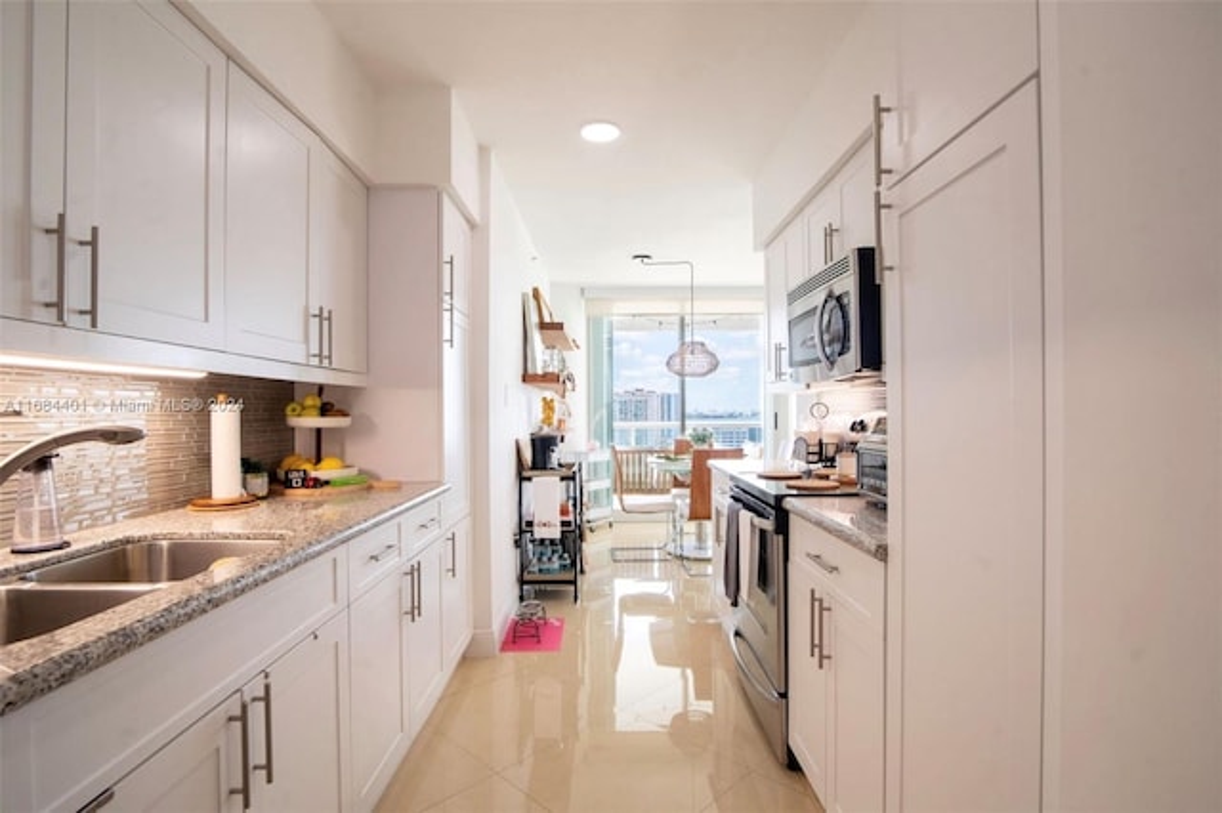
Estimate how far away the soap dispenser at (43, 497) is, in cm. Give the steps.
Endpoints: (37, 458), (50, 551)
Real span: about 21.1 cm
Span in the image = sqrt((50 - 37)^2 + (551 - 458)^2) = 94 px
Focal length: about 570 px
Depth = focal length * real span / span in the image = 570 * 21.1 / 94 = 127.9 cm
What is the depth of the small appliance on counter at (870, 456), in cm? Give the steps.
Endpoints: (879, 416), (879, 503)
Real span: about 27.6 cm
Span in the image = 503 - 416 = 87 px
Depth = focal length * real span / span in the image = 570 * 27.6 / 87 = 180.8 cm
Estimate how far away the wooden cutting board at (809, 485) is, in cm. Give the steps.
Endpoints: (785, 484), (840, 484)
Real span: about 20.9 cm
Span in the image = 840 - 785 = 55 px
Depth = focal length * real span / span in the image = 570 * 20.9 / 55 = 216.6 cm
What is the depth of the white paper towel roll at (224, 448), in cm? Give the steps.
Endpoints: (225, 394), (227, 502)
Real span: about 34.0 cm
Span in the image = sqrt((227 - 225)^2 + (502 - 394)^2) = 108 px
Depth = focal length * real span / span in the image = 570 * 34.0 / 108 = 179.4 cm
